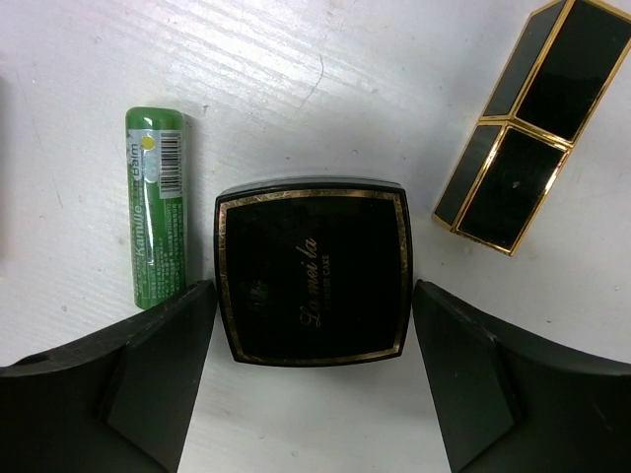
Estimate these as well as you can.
Query: If this photo were rotated 90 degrees clockwise, would the square black gold-trimmed compact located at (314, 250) end up below or above the green tube?
a. below
b. above
Result: a
Query: Tearing strips off a print of this image starting at its bottom, which of the square black gold-trimmed compact or the green tube is torn away first?
a. the square black gold-trimmed compact
b. the green tube
Result: a
Query: Looking from the camera, should the label 'the green tube is on the left of the square black gold-trimmed compact' be rejected?
a. yes
b. no
Result: b
Query: If a level laser beam moves upward across the image from its bottom, which of the square black gold-trimmed compact or the green tube does it cross first?
a. the green tube
b. the square black gold-trimmed compact
Result: b
